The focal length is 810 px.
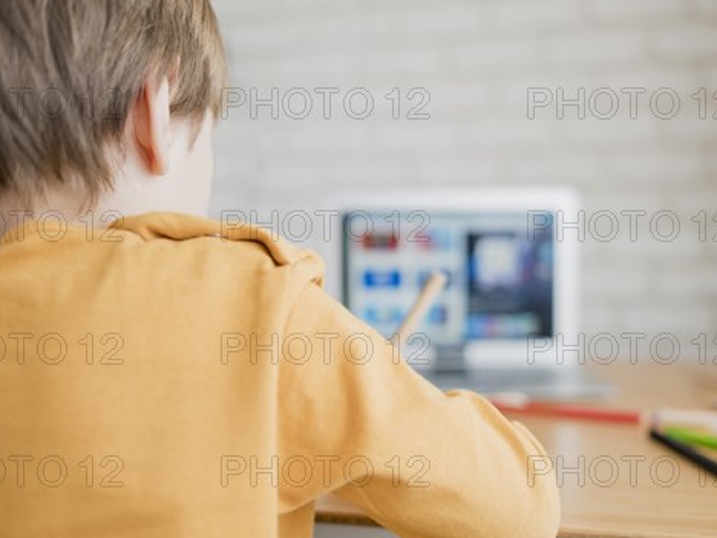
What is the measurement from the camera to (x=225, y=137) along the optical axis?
1.86 metres

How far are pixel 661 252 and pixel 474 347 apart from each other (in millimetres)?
537

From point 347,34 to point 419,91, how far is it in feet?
0.67

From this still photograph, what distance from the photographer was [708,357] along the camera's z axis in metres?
1.58

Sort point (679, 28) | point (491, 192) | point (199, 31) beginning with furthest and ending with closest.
point (679, 28) → point (491, 192) → point (199, 31)

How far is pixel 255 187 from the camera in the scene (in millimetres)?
1840

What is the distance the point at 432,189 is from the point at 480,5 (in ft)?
1.26

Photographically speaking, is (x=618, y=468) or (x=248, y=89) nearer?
(x=618, y=468)

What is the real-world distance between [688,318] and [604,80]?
50cm

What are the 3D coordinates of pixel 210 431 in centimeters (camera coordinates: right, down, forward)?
(-9, 10, 47)

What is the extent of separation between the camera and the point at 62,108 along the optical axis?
0.55 m

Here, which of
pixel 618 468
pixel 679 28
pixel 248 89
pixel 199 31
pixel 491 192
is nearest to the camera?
pixel 199 31

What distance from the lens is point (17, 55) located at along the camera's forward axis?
0.53 m

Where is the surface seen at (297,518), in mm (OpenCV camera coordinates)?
(-46, 189, 604)

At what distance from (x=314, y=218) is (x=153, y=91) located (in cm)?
122

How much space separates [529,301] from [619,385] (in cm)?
20

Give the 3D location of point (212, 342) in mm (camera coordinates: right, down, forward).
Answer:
(-86, 44, 477)

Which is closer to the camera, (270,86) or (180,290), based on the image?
(180,290)

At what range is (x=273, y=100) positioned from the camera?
1816 mm

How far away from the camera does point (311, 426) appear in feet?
1.57

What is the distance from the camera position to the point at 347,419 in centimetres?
47

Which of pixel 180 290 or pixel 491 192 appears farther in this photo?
pixel 491 192

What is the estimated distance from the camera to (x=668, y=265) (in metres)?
1.60
